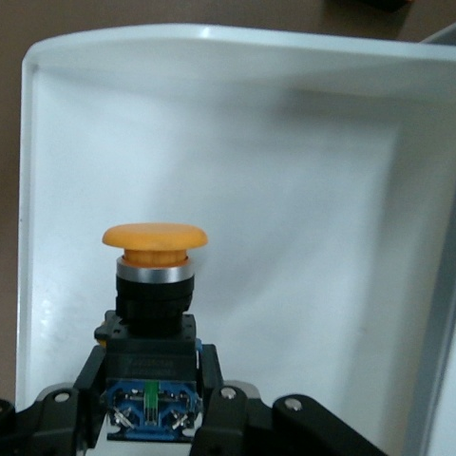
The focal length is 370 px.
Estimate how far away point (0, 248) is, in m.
0.423
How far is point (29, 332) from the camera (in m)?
0.235
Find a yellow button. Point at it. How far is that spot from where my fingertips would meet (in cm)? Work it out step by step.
Where the fingertips would meet: pixel (153, 363), depth ≈ 16.4 cm
Yellow button: pixel (151, 244), depth ≈ 14.1 cm
Forward = object depth − fingertip depth = 14.1 − 16.4 = -2.3 cm
Right of the fingertips ≈ 0.1 cm
Down from the fingertips ≈ -5.4 cm
Total distance = √(forward² + right² + down²) = √((-2.3)² + 0.1² + (-5.4)²) = 5.9 cm
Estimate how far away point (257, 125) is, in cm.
21.8
